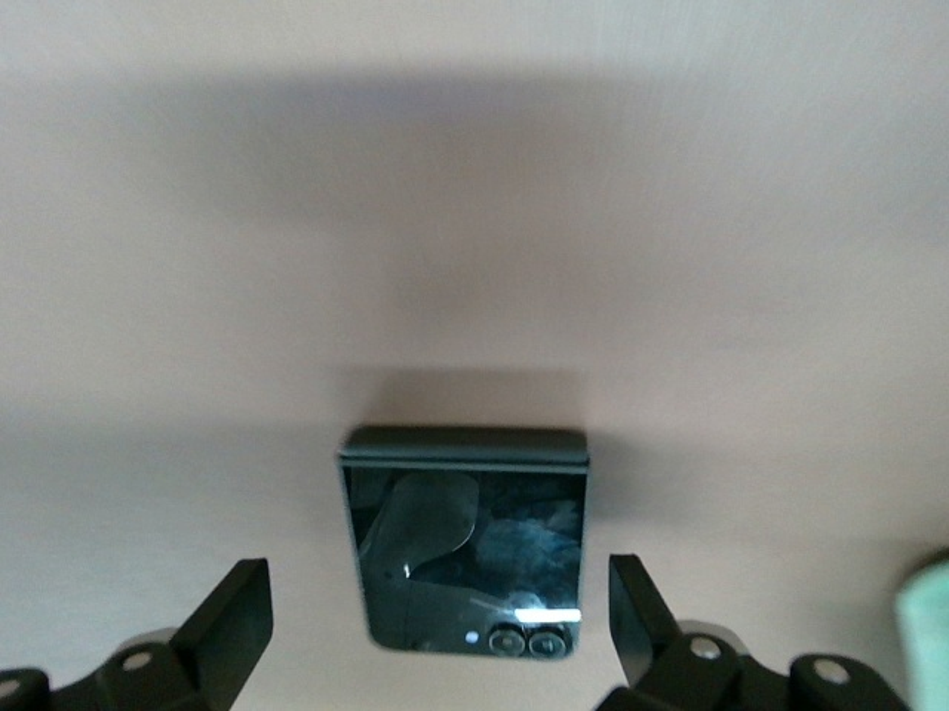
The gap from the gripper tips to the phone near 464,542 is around 10 millimetres.
